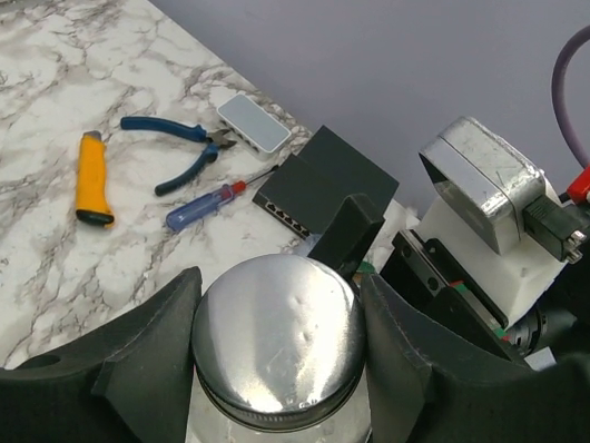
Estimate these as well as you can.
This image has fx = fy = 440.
Input: How much farther from the viewer is the spot at pixel (310, 175) than the spot at pixel (75, 376)?
Output: The spot at pixel (310, 175) sits 57.3 centimeters further back.
Input: How much farther from the viewer is the spot at pixel (210, 100) than the spot at pixel (347, 272)?
Output: The spot at pixel (210, 100) sits 46.0 centimeters further back.
Input: How much farther from the viewer is the spot at pixel (307, 130) than the spot at pixel (479, 16)?
Output: The spot at pixel (307, 130) sits 17.5 centimeters further back.
Input: Give the depth of the spot at pixel (161, 213) relative to the camera.
Output: About 53.0 centimeters from the camera.
Input: Measure the straight-line distance from the spot at pixel (347, 272) to the spot at pixel (307, 130).
Output: approx 55.1 centimeters
Input: Distance of the spot at pixel (310, 175) relative to the spot at pixel (479, 16)?
Output: Close to 30.3 centimeters.
